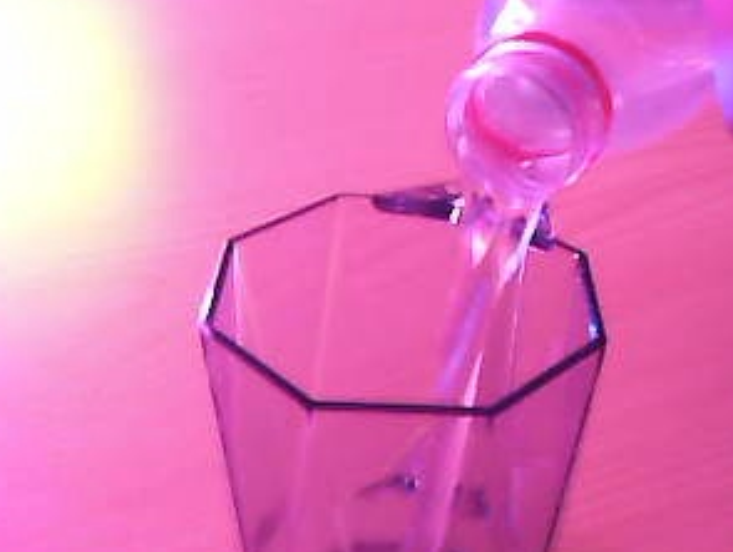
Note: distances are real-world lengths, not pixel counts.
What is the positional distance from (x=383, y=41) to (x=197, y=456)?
34.7cm

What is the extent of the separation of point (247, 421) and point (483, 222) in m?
0.078

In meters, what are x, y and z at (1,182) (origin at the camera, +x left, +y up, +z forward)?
(0.154, 0.039, 0.477)

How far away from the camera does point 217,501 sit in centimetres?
32.1

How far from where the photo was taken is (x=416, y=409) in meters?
0.195

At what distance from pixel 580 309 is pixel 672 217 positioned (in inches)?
9.89

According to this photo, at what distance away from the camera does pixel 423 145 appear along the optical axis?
0.514m

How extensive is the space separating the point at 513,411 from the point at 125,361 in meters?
0.207

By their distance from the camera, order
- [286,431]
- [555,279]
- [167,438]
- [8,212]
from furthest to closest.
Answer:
[8,212]
[167,438]
[555,279]
[286,431]

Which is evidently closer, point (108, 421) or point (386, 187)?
point (108, 421)

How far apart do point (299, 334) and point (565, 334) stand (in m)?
0.064

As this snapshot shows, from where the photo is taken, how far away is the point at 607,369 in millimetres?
374

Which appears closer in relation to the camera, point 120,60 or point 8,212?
point 8,212

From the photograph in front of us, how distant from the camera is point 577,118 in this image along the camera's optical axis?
0.226 metres

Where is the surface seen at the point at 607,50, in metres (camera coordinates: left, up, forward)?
(-0.050, 0.046, 0.229)

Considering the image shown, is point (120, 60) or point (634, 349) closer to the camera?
point (634, 349)

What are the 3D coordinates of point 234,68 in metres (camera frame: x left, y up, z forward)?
(0.069, 0.109, 0.588)

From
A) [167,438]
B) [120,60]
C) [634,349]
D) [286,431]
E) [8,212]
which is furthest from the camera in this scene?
[120,60]

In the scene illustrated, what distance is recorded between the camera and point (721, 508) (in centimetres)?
32.0

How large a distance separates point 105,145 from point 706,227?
0.866 feet

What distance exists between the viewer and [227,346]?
0.207 m

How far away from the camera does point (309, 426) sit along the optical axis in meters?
0.197

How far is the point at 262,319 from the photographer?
0.250 metres
